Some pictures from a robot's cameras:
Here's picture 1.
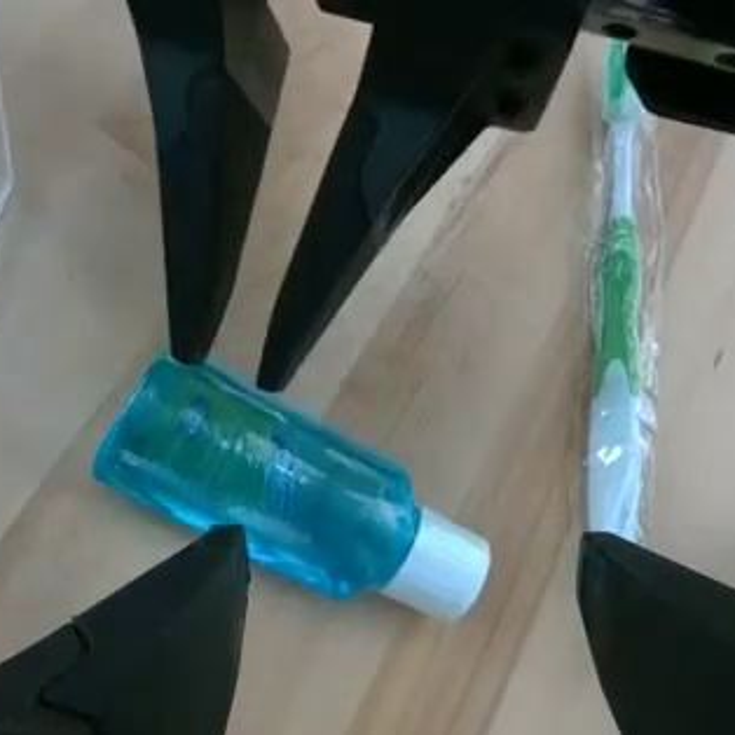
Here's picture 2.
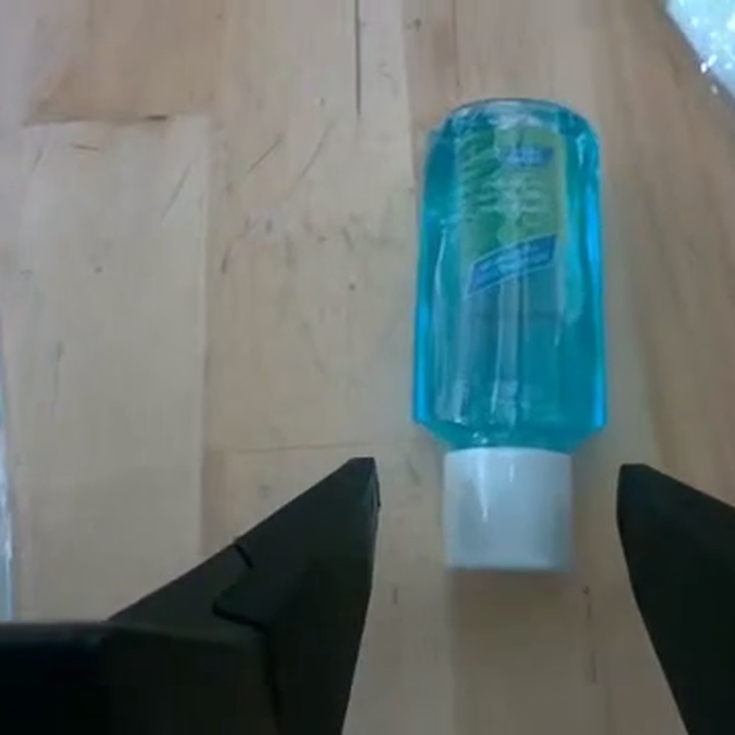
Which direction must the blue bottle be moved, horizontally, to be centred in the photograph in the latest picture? Left
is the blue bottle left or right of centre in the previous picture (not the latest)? Left
